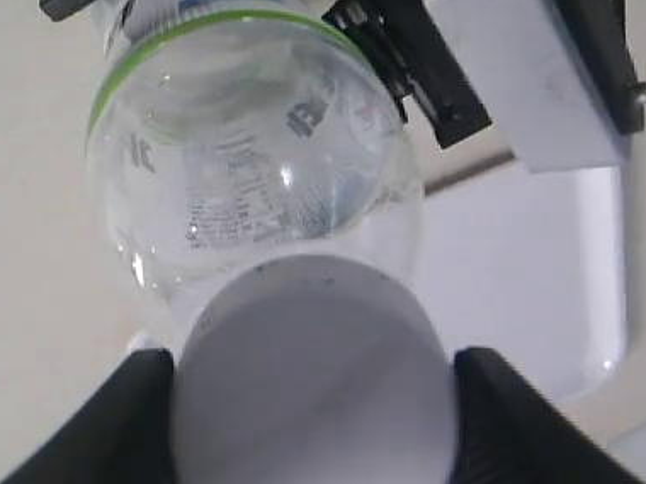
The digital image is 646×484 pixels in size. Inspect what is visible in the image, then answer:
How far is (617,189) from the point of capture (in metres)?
0.463

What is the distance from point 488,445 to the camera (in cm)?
10.2

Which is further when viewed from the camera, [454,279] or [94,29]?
[454,279]

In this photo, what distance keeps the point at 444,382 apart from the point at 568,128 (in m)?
0.104

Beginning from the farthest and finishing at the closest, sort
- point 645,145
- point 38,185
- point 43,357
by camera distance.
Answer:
point 645,145
point 43,357
point 38,185

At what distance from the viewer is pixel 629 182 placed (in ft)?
1.528

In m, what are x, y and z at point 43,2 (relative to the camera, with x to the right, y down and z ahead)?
(-0.084, -0.072, 0.247)

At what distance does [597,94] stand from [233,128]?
0.083 meters

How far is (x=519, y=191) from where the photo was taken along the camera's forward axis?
0.441m

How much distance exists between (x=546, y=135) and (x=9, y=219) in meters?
0.241

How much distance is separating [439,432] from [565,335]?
45.0 cm

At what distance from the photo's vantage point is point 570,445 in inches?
3.51

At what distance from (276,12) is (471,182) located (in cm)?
26.9

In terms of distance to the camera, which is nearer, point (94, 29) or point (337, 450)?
point (337, 450)

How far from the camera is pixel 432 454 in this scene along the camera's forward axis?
0.338 ft

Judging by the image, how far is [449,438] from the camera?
0.106 m

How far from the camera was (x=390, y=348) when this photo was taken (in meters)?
0.105

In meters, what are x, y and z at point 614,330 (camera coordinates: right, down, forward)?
(0.185, 0.055, 0.545)

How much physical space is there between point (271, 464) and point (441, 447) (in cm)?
2.6

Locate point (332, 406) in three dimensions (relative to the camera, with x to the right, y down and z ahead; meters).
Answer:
(0.001, 0.020, 0.102)

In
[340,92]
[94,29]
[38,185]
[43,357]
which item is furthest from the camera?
[43,357]

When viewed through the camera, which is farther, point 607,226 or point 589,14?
point 607,226

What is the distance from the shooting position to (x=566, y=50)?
17.7cm
